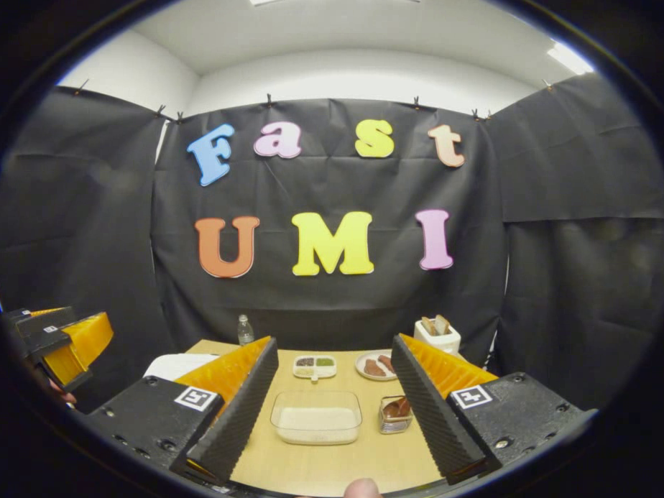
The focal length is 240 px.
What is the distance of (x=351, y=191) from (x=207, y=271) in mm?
793

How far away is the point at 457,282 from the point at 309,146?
1.045 meters

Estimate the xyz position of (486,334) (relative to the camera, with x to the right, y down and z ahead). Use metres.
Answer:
(0.839, 0.522, 0.951)

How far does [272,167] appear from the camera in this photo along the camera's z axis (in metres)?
1.008

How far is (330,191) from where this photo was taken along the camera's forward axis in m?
1.029

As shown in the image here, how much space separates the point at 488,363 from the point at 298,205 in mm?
1427

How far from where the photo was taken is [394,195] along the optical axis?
1.035 m

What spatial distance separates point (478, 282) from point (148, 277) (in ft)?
5.251

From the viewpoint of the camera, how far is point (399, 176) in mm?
1035

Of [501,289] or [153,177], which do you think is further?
[501,289]

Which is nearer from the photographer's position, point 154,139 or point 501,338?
point 154,139

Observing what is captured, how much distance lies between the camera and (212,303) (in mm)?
956

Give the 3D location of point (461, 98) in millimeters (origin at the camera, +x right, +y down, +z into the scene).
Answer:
(909, -1203, 1063)

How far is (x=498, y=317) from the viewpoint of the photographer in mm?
952

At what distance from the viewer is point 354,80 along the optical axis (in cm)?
107.5

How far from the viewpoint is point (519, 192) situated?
869 millimetres

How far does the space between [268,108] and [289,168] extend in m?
0.472

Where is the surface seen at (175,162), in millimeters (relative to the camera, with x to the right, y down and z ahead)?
(-814, -513, 910)

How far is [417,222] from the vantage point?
3.355ft

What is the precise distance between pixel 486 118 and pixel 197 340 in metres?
2.307
